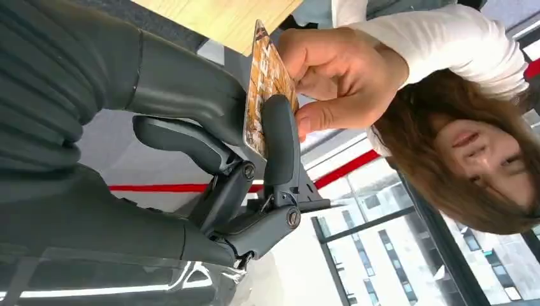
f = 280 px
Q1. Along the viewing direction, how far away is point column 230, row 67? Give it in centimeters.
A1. 139.0

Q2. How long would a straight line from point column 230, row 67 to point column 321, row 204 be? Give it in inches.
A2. 31.7

